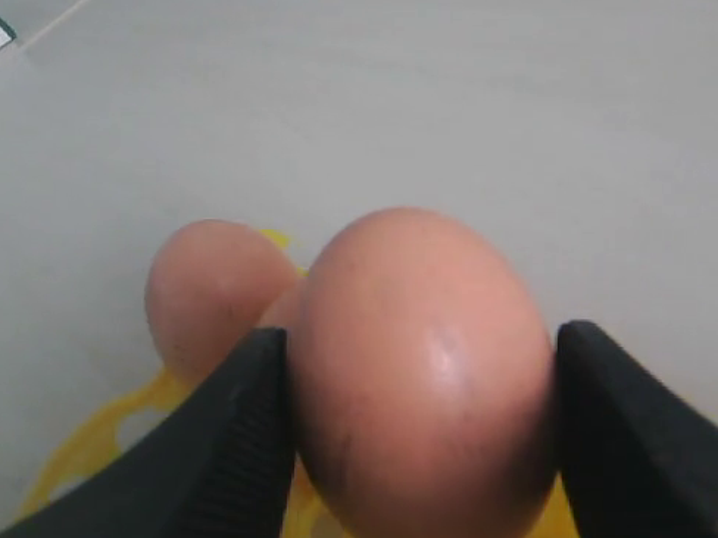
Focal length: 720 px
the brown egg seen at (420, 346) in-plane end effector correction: Left 0.1 centimeters, up 1.8 centimeters
